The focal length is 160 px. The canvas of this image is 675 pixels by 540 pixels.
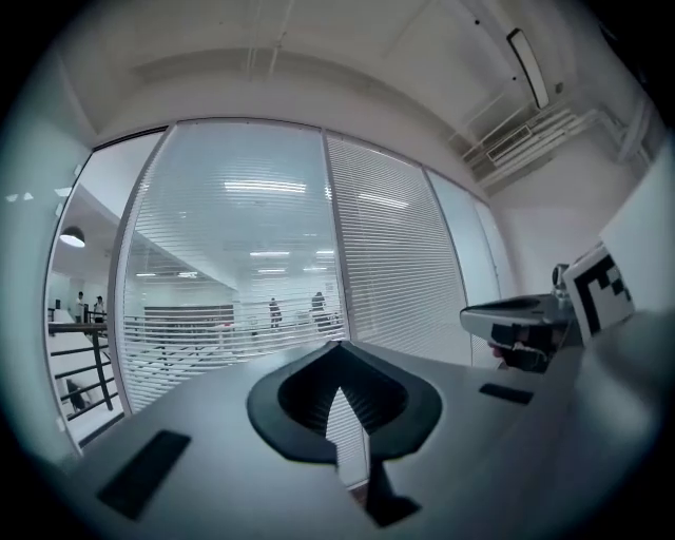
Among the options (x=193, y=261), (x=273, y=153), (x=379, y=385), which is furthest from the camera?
(x=273, y=153)

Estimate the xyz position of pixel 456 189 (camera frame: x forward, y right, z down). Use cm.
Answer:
(120.8, 111.3, -74.5)

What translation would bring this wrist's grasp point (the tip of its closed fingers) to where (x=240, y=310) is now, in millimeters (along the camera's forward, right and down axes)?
(346, -319, 83)

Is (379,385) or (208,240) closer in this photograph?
(379,385)

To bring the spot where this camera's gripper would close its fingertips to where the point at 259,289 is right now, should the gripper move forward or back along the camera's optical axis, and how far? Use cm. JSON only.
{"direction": "forward", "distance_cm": 38.8}

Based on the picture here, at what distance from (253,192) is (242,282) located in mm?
350

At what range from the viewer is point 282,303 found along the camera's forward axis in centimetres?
51.7

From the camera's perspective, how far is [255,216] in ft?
1.758

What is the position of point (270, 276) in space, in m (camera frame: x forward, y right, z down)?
(0.521, -0.232, 0.030)

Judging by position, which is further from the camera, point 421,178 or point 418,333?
point 421,178

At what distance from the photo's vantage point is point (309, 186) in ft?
2.117

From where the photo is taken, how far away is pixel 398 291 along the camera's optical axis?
2.311 ft

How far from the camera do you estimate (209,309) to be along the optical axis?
0.413m

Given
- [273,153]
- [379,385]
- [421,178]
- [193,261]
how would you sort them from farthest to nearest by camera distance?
[421,178] → [273,153] → [193,261] → [379,385]

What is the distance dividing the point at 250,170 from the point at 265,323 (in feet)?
2.002

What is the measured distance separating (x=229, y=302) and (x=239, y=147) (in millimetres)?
680

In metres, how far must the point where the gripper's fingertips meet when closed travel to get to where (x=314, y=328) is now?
0.468

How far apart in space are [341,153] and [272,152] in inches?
14.60

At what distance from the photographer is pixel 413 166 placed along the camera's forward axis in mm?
1023

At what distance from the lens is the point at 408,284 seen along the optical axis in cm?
73.8

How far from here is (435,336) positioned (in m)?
0.736

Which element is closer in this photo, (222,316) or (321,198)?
(222,316)

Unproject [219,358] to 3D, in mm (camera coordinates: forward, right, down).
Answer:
(390, -369, 282)

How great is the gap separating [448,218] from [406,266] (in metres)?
0.635

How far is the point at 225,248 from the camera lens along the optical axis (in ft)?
1.550

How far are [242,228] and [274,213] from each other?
0.134m

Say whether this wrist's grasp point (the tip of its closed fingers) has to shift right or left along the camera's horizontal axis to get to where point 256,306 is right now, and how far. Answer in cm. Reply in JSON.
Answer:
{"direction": "left", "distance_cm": 27.4}
